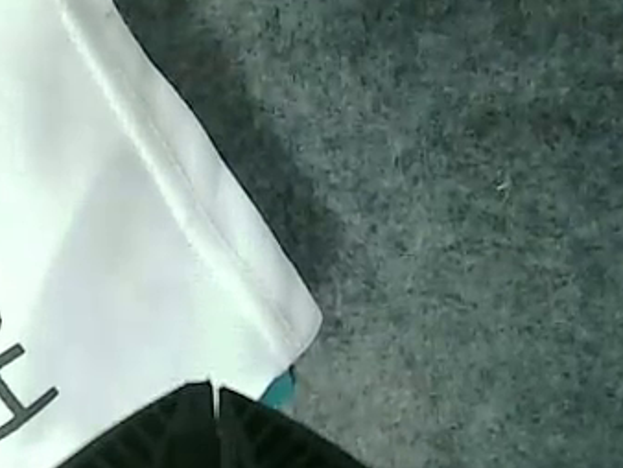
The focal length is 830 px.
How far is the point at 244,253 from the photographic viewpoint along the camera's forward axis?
0.197 metres

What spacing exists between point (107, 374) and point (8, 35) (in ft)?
0.253

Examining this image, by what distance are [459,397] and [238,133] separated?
0.325ft

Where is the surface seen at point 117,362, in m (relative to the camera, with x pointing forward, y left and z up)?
(0.188, 0.045, -0.029)

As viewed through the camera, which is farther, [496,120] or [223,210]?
[496,120]

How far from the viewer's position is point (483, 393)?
0.798 ft

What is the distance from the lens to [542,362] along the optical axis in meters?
0.242

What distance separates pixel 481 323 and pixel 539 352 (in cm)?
1.9

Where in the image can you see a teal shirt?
(271, 393)

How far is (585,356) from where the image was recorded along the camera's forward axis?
242 millimetres

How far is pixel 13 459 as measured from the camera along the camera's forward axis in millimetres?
184

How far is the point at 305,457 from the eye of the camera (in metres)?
0.109

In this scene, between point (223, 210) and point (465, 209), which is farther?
point (465, 209)

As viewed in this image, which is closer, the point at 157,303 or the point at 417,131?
the point at 157,303

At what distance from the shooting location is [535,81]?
9.05 inches

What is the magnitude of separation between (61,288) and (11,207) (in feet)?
0.068

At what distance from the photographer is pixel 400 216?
235 mm

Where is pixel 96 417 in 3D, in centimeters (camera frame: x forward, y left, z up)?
(18.8, 5.0, -4.2)
